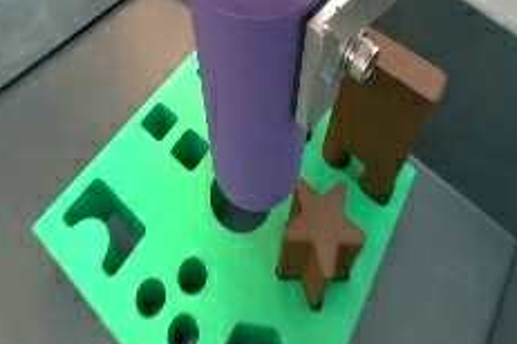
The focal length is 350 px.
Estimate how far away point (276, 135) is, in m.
0.15
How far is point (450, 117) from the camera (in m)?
0.34
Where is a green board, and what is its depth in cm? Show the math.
Pixel: (173, 280)
Endpoints: (79, 178), (356, 319)
Span in the image = √((356 − 79)² + (319 − 178)²) = 311 px
Real span ≈ 23.6 cm
Depth = focal length × real span / span in the image = 350 × 23.6 / 311 = 26.6 cm
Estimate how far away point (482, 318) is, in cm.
29.9
